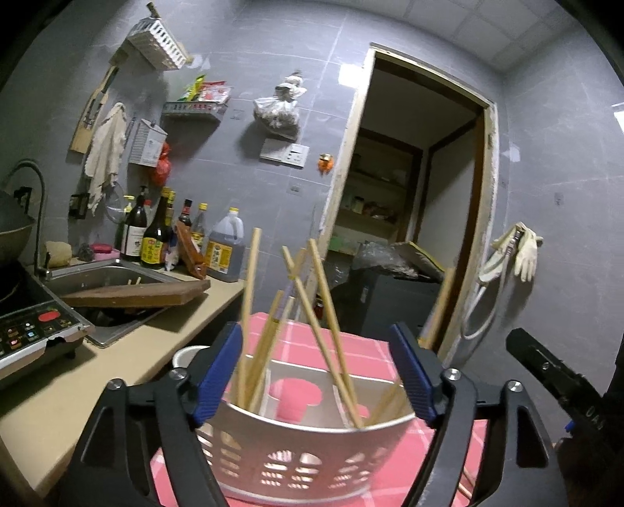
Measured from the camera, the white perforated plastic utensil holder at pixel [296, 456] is 4.5 in away.
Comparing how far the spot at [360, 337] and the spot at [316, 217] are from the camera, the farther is the spot at [316, 217].
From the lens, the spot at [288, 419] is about 10.0 in away.
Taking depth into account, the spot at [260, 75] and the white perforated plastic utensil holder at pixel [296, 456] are 45.4 in apart.
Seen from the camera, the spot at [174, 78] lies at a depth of 25.0 in.
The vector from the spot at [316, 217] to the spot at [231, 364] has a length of 31.4 in.
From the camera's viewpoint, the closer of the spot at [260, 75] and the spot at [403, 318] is the spot at [260, 75].
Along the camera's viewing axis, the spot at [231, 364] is 3.9 in out.
